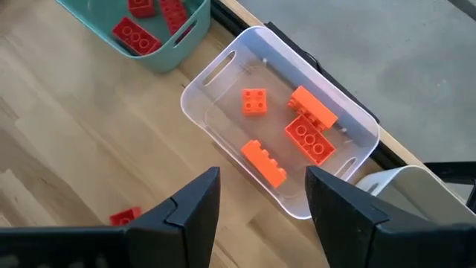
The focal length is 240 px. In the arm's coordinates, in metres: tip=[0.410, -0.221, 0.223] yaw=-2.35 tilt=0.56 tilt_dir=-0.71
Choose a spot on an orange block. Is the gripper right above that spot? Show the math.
Orange block: at (265, 164)
Going straight down, the gripper lands at: (257, 181)
Gap right in the image ≈ 0.009 m
Gap up in the image ≈ 0.020 m
Image right, in the arm's axes = (cos(yaw), sin(yaw)) = (cos(-2.35), sin(-2.35)) = (-0.703, -0.711)
Image up, in the arm's axes = (-sin(yaw), cos(yaw)) = (0.711, -0.703)
Move = gap right * image right + gap up * image up = 0.009 * (-0.703, -0.711) + 0.020 * (0.711, -0.703) = (0.008, -0.020) m
Target = tip + move = (0.410, -0.221) + (0.008, -0.020) = (0.418, -0.241) m
Length of the move = sqrt(0.008^2 + (-0.020)^2) = 0.022 m
Lined up (within 0.02 m)? 0.022 >= 0.02, so no
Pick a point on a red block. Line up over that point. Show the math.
Red block: at (143, 44)
Going straight down, the gripper lands at: (257, 181)
Gap right in the image ≈ -0.163 m
Gap up in the image ≈ 0.192 m
Image right, in the arm's axes = (cos(yaw), sin(yaw)) = (cos(-2.35), sin(-2.35)) = (-0.703, -0.711)
Image up, in the arm's axes = (-sin(yaw), cos(yaw)) = (0.711, -0.703)
Move = gap right * image right + gap up * image up = -0.163 * (-0.703, -0.711) + 0.192 * (0.711, -0.703) = (0.251, -0.019) m
Target = tip + move = (0.410, -0.221) + (0.251, -0.019) = (0.661, -0.240) m
Length of the move = sqrt(0.251^2 + (-0.019)^2) = 0.252 m
Lined up before the move (within 0.02 m)? 0.252 >= 0.02, so no
